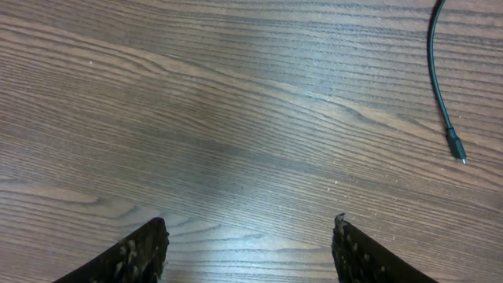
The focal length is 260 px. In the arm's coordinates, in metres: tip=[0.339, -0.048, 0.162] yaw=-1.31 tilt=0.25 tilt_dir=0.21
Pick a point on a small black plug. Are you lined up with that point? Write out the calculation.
Small black plug: at (454, 142)
Going straight down, the gripper lands at: (248, 141)
Error right in the picture ~ 0.211 m
Error up in the picture ~ 0.003 m
Picture right, in the arm's axes = (cos(yaw), sin(yaw)) = (cos(-1.31), sin(-1.31)) = (0.258, -0.966)
Picture up, in the arm's axes = (-sin(yaw), cos(yaw)) = (0.966, 0.258)
Move = error right * picture right + error up * picture up = 0.211 * (0.258, -0.966) + 0.003 * (0.966, 0.258) = (0.057, -0.203) m
Target = tip + move = (0.339, -0.048) + (0.057, -0.203) = (0.396, -0.251) m
Length of the move = sqrt(0.057**2 + (-0.203)**2) = 0.211 m
Lined up (within 0.02 m)? 0.211 >= 0.02, so no
